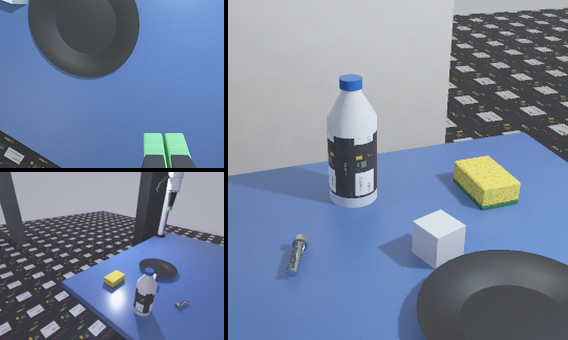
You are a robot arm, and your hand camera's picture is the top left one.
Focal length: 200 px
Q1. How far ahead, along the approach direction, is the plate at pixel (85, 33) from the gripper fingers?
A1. About 30.5 centimeters.

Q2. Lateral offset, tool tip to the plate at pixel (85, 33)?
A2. Approximately 12.0 centimeters to the left.

